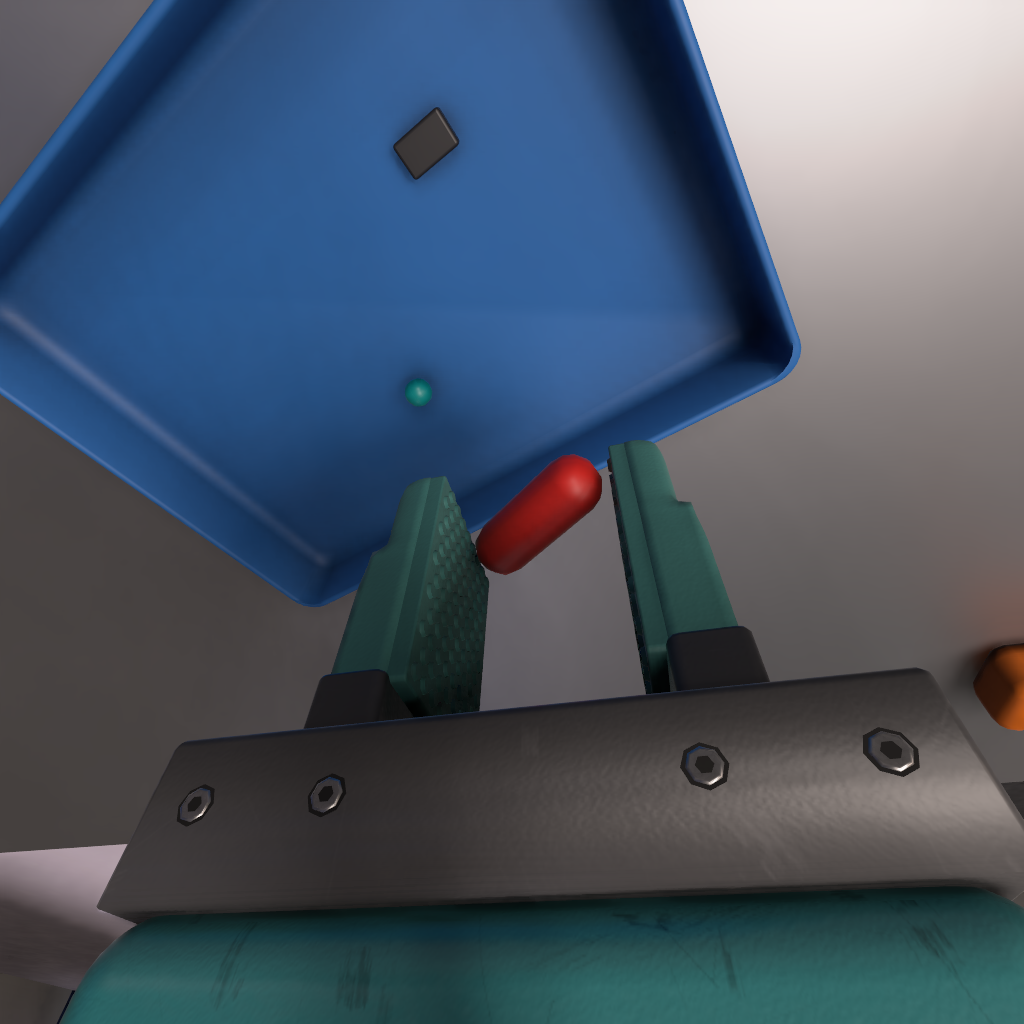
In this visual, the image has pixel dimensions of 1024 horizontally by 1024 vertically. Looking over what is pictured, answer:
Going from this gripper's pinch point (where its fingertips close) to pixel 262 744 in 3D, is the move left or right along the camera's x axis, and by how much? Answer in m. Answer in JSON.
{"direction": "left", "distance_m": 0.040}

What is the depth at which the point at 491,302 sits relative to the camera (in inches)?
7.11

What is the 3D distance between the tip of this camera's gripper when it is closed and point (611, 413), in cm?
8.8

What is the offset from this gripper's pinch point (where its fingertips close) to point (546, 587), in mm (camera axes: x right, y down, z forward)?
(10, 36, 147)

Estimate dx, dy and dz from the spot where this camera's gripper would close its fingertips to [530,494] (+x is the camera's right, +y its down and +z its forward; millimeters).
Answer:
(-3, -6, -16)

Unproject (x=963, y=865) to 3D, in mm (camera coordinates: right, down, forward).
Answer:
(38, 30, 46)

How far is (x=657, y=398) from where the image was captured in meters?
0.20

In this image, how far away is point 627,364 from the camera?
0.19 metres

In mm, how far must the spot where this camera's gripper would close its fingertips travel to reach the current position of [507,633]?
185

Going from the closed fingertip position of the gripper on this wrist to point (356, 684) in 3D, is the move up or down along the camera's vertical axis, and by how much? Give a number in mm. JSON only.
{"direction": "down", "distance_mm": 24}

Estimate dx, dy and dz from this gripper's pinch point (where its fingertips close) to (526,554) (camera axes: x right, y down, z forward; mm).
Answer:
(-4, 7, -11)

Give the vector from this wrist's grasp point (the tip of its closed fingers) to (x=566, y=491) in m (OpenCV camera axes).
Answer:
(0.004, -0.006, -0.022)

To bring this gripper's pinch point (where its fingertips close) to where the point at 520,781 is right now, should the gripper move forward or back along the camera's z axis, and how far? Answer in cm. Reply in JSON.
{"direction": "back", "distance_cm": 7.1}

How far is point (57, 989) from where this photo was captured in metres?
1.35

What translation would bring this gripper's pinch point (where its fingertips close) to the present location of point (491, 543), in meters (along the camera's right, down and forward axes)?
(-0.012, 0.005, -0.010)

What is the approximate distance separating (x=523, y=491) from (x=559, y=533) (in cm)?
1.2

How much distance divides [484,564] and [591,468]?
34 mm

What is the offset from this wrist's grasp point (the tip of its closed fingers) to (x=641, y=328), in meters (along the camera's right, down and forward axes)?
(0.037, -0.065, 0.054)

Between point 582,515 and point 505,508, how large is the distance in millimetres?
18

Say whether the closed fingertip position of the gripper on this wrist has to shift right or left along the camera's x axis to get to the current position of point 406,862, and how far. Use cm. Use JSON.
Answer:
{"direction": "left", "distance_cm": 1.8}
